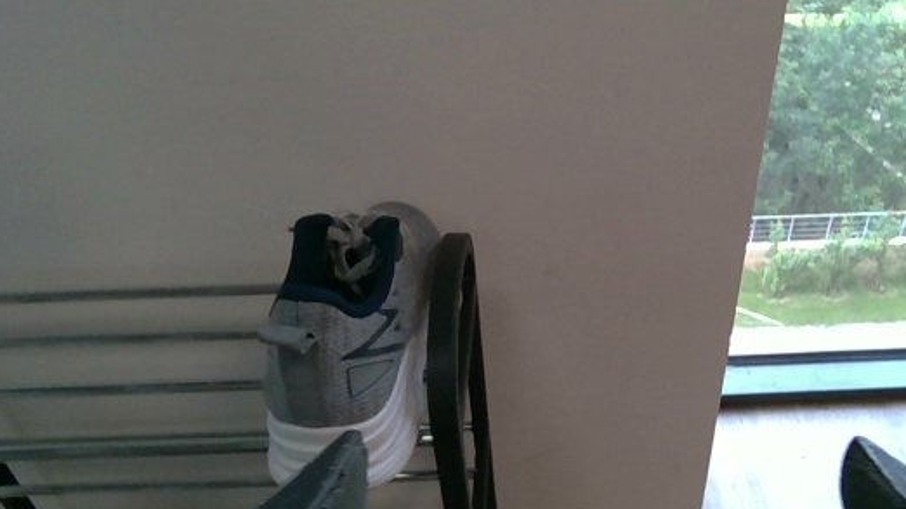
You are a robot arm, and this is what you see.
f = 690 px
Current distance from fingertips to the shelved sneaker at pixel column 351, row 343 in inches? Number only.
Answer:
10.4
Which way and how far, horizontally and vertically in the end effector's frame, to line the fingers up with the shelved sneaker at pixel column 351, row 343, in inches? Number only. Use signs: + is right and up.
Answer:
[-4.2, -4.7]
